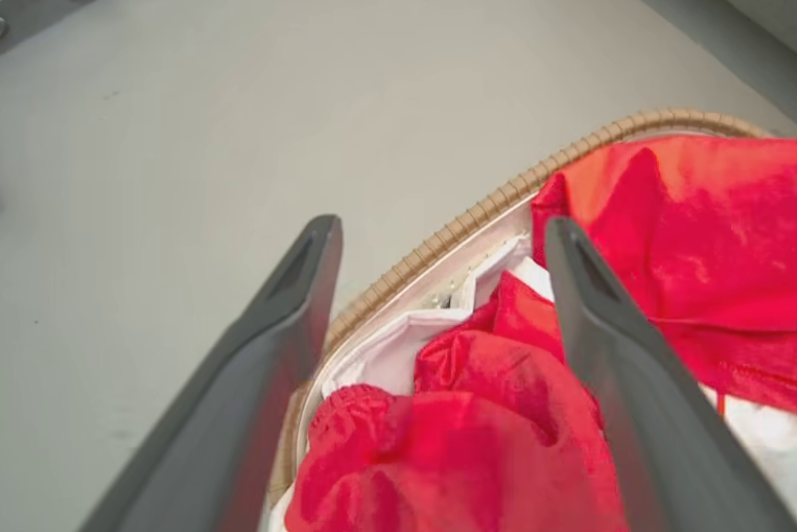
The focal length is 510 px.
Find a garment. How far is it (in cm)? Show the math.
Position in the image: (739, 225)
Opposite edges: (729, 394), (737, 139)
Size in the image = √((737 − 729)² + (394 − 139)²) = 255 px
True size ≈ 11.9 cm
Distance = focal length × true size ÷ size in the image = 510 × 11.9 ÷ 255 = 23.8 cm
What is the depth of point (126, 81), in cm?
49.3
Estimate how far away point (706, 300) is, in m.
0.242
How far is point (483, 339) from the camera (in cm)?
25.2
